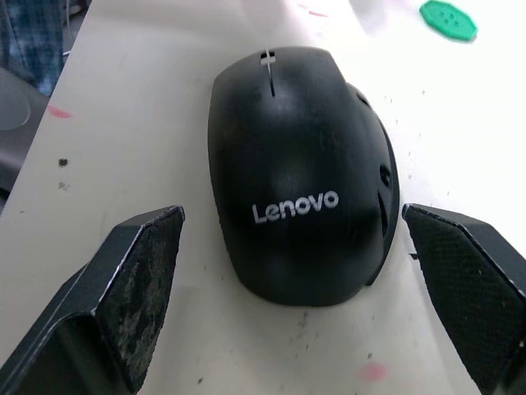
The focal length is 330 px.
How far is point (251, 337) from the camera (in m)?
0.11
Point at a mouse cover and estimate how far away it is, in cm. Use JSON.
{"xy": [301, 218], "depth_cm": 9.7}
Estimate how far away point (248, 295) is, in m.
0.11
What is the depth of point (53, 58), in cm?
68.6
